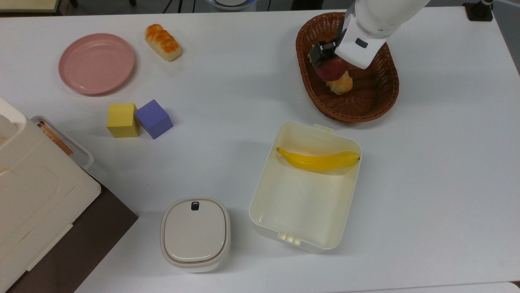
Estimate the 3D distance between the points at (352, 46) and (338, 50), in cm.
2.5
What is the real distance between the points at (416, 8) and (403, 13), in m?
0.017
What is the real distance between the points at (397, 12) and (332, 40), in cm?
19.9
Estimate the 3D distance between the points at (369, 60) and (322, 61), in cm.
16.7
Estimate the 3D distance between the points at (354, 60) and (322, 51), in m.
0.110
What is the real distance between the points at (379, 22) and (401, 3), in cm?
6.3
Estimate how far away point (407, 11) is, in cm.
53.0
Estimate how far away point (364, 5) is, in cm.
58.2
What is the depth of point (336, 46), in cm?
71.8
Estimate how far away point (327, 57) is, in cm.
76.5
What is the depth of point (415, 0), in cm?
50.8
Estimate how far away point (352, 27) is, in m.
0.617
